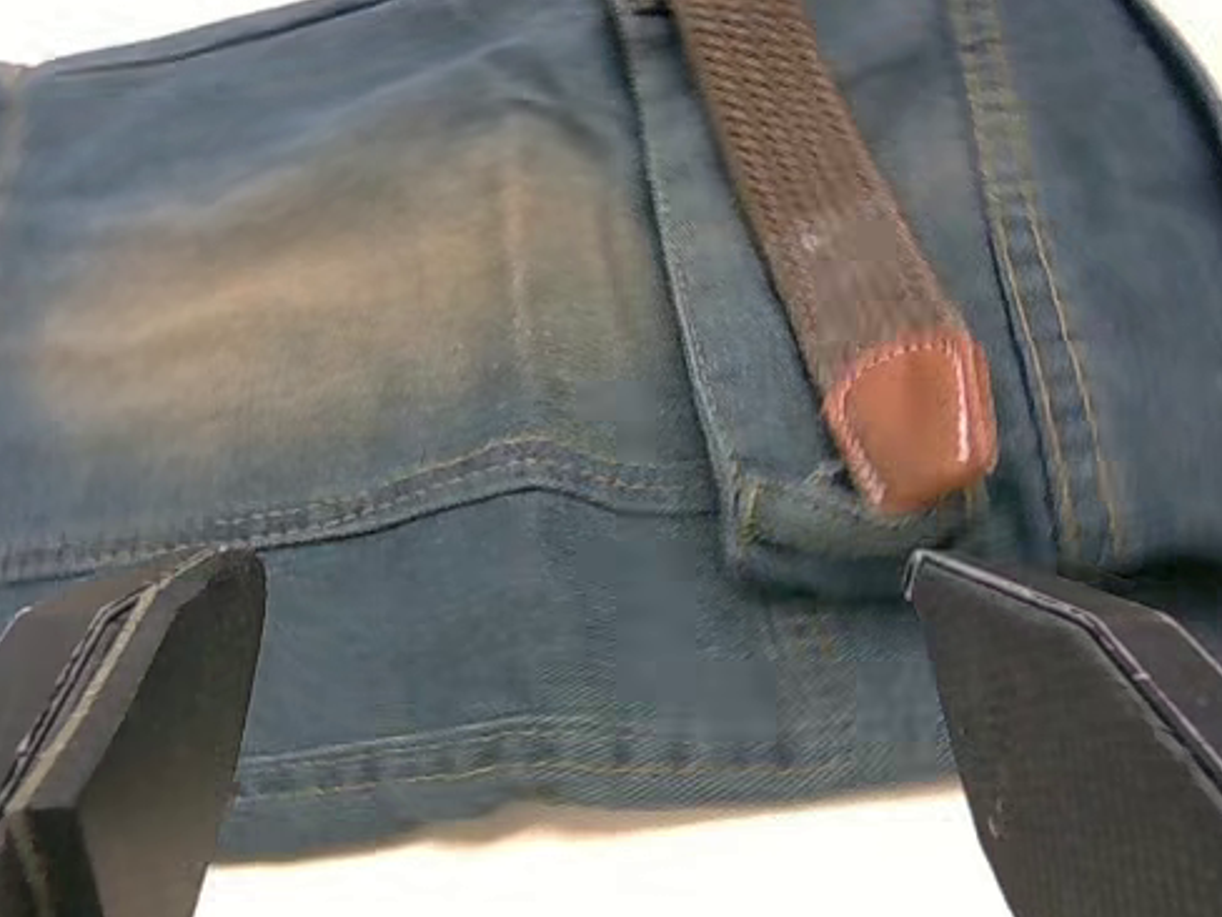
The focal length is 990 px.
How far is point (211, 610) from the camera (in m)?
0.084
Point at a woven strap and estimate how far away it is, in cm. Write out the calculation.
Position in the image: (895, 364)
Edge pixels: (765, 259), (897, 205)
Apparent span = √((897 - 765)² + (259 - 205)²) = 143 px
True span ≈ 3.4 cm
Depth = focal length · true span / apparent span = 990 · 3.4 / 143 = 23.5 cm
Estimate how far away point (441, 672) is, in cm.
22.4
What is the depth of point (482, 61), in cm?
31.0
